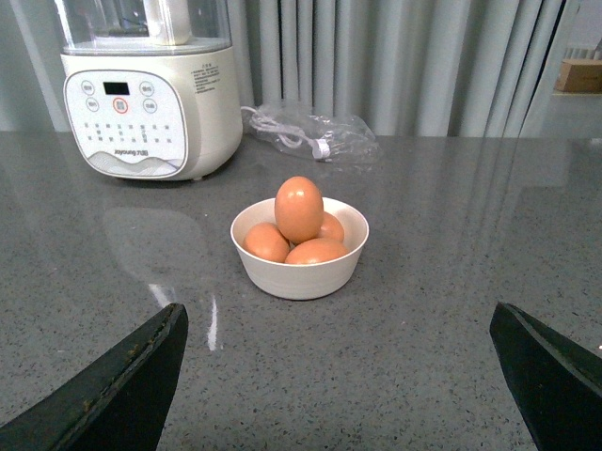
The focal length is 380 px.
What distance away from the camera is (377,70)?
67.8 centimetres

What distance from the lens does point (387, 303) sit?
30.7cm

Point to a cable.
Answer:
(322, 148)

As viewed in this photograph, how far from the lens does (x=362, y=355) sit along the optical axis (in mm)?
261

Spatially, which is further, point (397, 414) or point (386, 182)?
point (386, 182)

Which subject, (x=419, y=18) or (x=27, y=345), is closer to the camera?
(x=27, y=345)

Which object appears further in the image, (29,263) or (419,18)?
(419,18)

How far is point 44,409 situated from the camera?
0.207 ft

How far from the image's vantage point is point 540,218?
1.423 feet

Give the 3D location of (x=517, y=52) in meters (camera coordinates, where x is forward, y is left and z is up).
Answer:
(0.621, -0.362, 0.299)

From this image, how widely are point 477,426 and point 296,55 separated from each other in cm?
61.6

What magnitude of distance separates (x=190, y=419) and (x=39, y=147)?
670 mm

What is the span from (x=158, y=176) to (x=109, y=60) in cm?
14.0

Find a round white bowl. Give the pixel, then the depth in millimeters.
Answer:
(299, 272), 282 millimeters

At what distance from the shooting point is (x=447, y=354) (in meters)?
0.261

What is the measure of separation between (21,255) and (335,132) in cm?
43.3

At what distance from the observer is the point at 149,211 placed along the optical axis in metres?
0.451

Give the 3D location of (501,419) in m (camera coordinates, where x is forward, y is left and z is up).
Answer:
(0.219, -0.118, -0.112)

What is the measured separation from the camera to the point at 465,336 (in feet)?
0.903
